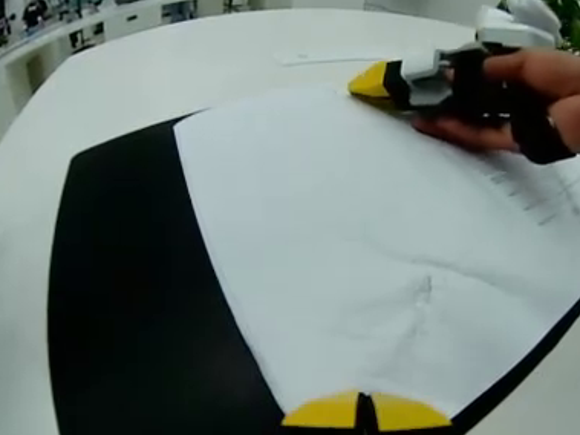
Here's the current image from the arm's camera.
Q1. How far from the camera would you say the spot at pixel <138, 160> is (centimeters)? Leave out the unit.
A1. 24.6

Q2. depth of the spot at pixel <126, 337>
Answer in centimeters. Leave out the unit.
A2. 13.7

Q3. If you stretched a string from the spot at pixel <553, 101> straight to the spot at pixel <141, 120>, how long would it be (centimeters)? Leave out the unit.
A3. 35.4

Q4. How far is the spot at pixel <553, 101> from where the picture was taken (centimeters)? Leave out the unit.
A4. 14.2

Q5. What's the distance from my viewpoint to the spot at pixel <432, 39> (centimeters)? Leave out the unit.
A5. 65.9

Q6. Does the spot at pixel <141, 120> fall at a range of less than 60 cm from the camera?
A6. Yep

